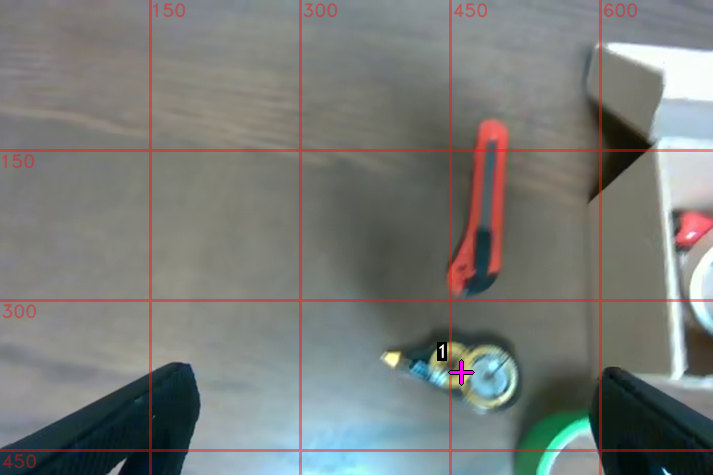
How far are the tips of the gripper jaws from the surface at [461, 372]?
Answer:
Approximately 23.2 cm.
